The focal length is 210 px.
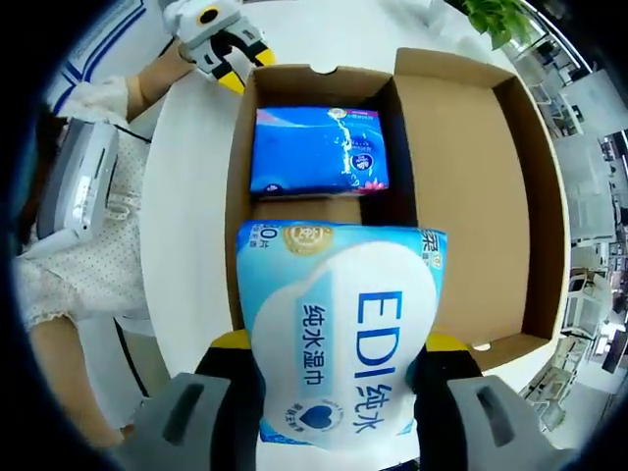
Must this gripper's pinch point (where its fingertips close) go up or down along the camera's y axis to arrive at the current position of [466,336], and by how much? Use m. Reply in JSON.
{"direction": "down", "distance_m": 0.036}

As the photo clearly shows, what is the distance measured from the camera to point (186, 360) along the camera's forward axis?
20.6 centimetres

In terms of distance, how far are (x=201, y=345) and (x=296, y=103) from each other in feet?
1.09

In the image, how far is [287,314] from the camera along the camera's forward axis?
6.7cm

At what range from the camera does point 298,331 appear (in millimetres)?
66

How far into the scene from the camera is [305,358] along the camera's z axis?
0.07 meters

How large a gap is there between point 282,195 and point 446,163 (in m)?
0.16

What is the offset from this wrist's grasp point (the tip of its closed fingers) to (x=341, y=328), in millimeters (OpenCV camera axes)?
(-7, -24, -60)

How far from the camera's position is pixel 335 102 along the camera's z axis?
8.27 inches

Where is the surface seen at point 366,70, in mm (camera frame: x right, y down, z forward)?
(38, -177, 161)

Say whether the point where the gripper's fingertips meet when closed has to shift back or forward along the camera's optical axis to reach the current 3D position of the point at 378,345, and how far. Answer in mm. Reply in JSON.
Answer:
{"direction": "back", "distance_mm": 59}

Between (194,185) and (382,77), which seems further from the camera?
(194,185)

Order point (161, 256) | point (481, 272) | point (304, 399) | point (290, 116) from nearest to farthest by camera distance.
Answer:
point (304, 399)
point (481, 272)
point (290, 116)
point (161, 256)

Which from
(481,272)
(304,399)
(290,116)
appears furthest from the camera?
(290,116)

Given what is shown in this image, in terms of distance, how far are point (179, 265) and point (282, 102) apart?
0.24 meters

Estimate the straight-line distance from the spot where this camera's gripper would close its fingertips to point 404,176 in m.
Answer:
0.13

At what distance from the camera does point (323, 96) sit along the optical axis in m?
0.20

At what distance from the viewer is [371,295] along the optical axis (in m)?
0.07

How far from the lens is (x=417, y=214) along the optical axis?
15.9 cm

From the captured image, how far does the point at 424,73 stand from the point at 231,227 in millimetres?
249

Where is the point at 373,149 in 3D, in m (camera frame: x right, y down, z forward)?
(0.042, -0.089, 0.188)

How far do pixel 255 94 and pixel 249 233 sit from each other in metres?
0.19

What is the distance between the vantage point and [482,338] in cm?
14.4

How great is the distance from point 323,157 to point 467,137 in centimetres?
14.6

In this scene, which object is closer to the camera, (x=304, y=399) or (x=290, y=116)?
(x=304, y=399)

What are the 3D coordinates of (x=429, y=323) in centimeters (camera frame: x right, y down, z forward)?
(4.0, 3.4, 7.3)

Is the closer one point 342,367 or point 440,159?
point 342,367
